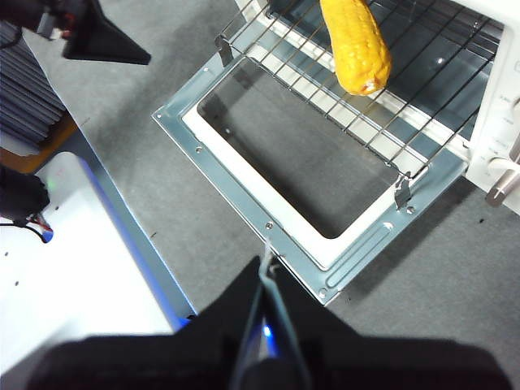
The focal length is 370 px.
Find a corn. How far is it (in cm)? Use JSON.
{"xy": [360, 50], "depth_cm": 28.0}
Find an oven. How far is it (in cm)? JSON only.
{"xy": [327, 170], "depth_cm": 37.4}
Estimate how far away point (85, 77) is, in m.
0.544
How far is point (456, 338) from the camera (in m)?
0.292
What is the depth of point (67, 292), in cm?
42.5
